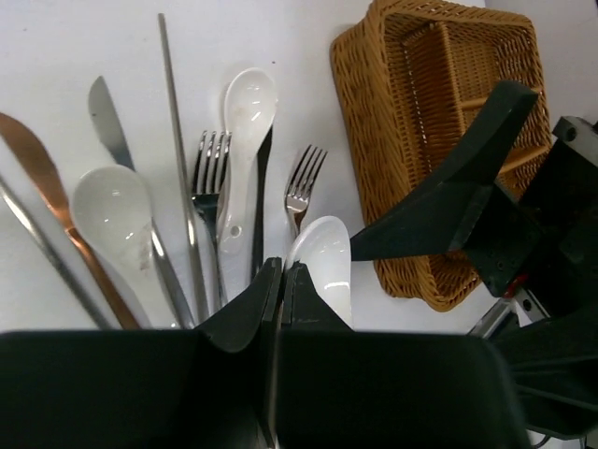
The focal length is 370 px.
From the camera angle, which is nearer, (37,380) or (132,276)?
(37,380)

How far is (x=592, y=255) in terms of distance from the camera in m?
0.150

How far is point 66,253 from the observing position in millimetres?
207

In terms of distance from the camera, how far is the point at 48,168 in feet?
0.663

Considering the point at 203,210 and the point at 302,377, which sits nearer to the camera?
the point at 302,377

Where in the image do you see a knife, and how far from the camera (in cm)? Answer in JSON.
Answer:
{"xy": [107, 122], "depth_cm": 22.3}

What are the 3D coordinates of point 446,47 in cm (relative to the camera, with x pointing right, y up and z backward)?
(15.0, 18.4, -37.0)

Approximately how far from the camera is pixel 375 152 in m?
0.336

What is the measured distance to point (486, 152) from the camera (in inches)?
7.01

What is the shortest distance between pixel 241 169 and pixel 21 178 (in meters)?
0.136

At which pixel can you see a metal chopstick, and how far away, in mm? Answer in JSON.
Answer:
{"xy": [173, 112], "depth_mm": 249}

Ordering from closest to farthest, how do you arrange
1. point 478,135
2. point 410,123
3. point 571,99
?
1. point 478,135
2. point 410,123
3. point 571,99

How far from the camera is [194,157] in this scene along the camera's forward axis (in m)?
0.258

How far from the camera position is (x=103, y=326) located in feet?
0.708

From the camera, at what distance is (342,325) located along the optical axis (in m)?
0.083

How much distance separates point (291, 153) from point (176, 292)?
0.147m

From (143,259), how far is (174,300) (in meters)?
0.034

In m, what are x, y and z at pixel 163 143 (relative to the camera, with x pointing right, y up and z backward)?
(-0.090, 0.056, -0.245)

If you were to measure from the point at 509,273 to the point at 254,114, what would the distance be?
20.2cm
